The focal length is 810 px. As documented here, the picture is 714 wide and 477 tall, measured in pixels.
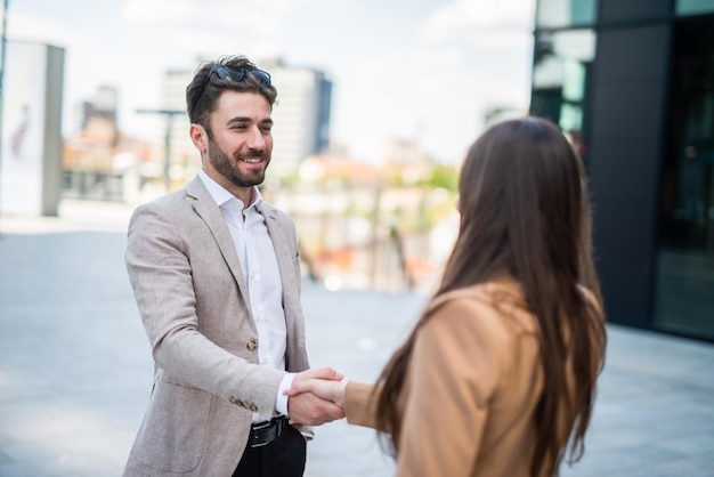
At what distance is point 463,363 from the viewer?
143 centimetres

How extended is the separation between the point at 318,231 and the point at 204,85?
3455cm

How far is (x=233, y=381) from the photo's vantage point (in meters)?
2.10

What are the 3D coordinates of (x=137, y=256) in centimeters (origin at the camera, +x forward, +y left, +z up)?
(218, 59, -5)

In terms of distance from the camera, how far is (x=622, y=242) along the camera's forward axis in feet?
35.1

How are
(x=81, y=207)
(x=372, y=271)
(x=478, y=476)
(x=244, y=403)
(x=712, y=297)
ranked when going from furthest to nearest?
(x=81, y=207) > (x=372, y=271) > (x=712, y=297) > (x=244, y=403) > (x=478, y=476)

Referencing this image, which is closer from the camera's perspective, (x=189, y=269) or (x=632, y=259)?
(x=189, y=269)

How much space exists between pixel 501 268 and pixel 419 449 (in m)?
0.37

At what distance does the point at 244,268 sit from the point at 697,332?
29.5 ft

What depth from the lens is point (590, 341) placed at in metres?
1.65

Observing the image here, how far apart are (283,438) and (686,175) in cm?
899

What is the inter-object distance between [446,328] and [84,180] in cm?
3233

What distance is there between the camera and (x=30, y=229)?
17.9 metres

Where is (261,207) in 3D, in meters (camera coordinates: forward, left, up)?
(2.54, 0.30, 0.10)

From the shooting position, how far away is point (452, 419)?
1.43 metres

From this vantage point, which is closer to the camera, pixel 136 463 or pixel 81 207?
pixel 136 463

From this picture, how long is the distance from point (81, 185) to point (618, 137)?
83.7 feet

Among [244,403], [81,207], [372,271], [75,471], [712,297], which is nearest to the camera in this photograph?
[244,403]

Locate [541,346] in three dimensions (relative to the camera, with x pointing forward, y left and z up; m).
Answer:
(1.49, -0.34, -0.20)

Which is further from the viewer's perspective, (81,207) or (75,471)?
(81,207)

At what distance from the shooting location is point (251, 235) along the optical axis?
8.13ft

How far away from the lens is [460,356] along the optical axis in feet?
4.69

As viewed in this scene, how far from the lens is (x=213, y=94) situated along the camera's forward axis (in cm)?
243
